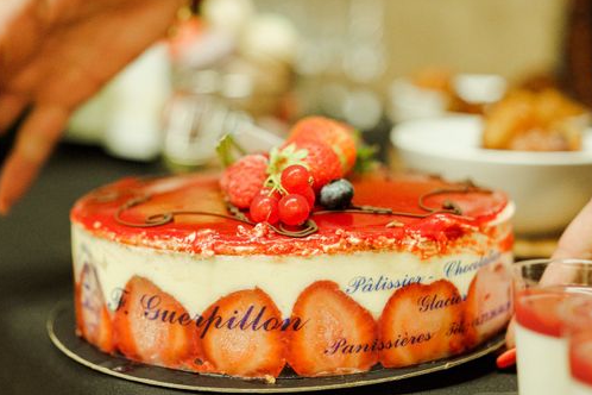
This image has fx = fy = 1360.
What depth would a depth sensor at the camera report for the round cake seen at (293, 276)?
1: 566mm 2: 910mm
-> 1
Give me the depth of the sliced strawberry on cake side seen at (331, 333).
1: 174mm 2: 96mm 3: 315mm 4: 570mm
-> 4
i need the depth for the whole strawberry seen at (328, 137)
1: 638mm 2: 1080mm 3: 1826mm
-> 1
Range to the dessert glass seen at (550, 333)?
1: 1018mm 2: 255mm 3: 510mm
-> 3
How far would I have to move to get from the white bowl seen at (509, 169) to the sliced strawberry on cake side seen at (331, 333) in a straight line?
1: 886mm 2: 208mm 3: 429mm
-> 2
